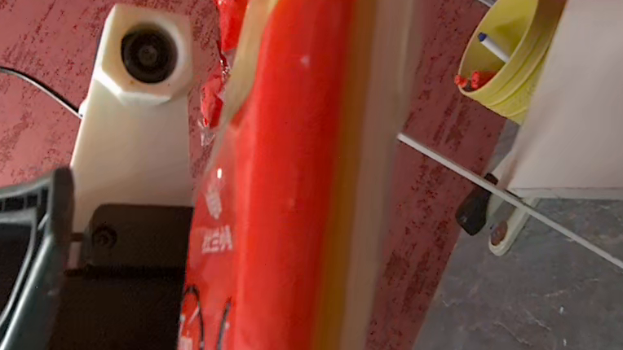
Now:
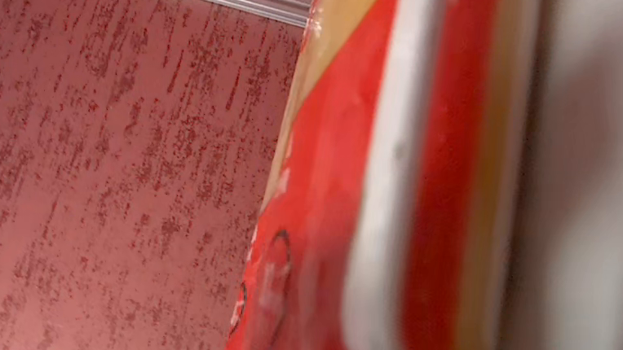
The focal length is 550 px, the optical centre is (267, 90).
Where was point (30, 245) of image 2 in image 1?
[22, 36]
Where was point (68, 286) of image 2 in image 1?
[51, 82]
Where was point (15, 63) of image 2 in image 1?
out of view
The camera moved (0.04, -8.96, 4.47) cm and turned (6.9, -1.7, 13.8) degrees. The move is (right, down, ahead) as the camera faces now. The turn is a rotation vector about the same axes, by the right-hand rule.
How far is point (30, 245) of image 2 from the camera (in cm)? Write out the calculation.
Match in image 1: (22, 36)
Lens distortion: small, but non-square pixels can throw off triangulation
Depth: about 72.8 cm
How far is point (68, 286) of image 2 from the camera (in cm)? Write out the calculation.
Match in image 1: (51, 82)
Lens distortion: small, but non-square pixels can throw off triangulation
Depth: about 71.6 cm
